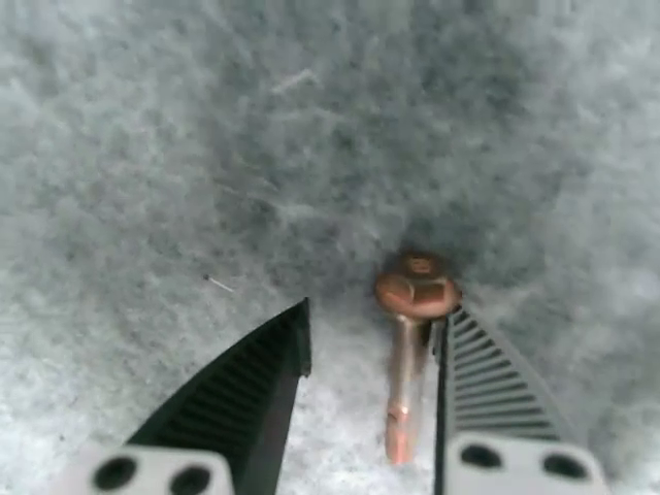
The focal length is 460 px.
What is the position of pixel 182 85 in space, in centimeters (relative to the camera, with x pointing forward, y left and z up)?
(10.0, 3.2, 3.5)

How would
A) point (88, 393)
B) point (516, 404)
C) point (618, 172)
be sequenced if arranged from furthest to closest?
point (88, 393) > point (618, 172) > point (516, 404)

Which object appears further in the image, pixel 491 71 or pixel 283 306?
pixel 283 306

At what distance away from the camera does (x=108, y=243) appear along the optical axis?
0.117 meters

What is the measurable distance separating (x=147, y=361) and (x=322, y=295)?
0.182 feet

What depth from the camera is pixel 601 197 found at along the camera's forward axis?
0.112 metres

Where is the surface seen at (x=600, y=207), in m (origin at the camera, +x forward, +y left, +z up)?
(0.113, -0.065, 0.010)

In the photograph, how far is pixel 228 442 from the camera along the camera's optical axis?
3.36 inches

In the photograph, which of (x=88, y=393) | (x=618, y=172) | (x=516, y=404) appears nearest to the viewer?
(x=516, y=404)

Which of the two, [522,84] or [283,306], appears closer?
[522,84]

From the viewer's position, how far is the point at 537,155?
4.21 inches

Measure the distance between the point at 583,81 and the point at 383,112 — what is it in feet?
0.141

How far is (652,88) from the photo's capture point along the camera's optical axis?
101 millimetres

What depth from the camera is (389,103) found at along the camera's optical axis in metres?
0.101

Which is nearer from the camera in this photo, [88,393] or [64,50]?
[64,50]

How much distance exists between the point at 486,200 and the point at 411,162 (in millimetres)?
21

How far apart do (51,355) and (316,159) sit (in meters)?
0.097

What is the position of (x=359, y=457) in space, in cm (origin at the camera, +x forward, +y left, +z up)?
(15.2, -0.9, -6.9)

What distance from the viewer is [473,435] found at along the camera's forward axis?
0.077 meters

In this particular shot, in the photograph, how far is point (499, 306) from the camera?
12.5 cm

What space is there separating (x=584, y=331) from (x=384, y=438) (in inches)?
2.67

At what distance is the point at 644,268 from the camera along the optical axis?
0.121 metres

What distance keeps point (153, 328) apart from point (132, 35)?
7.4 centimetres
